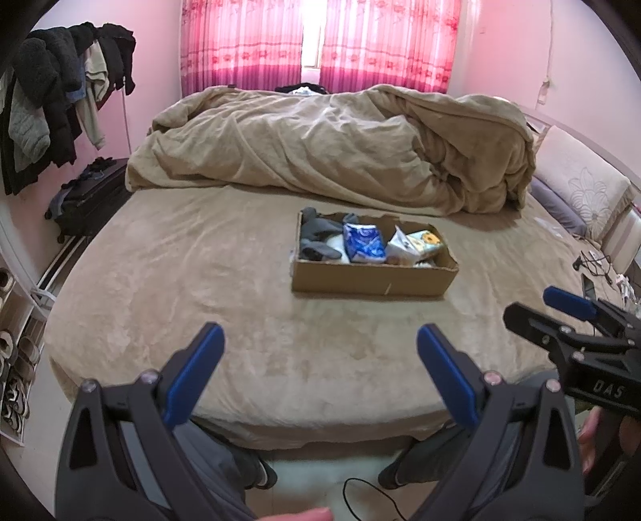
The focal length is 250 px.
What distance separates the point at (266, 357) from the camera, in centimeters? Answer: Around 29.2 centimeters.
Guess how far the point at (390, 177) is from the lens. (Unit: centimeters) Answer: Somewhere near 53.7 centimeters.
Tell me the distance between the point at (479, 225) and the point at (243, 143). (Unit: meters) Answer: Around 0.679 meters.
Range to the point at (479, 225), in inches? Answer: Maybe 23.7 inches.
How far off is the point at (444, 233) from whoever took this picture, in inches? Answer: It's 21.5 inches away.
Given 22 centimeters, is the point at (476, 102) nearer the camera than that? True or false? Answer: False
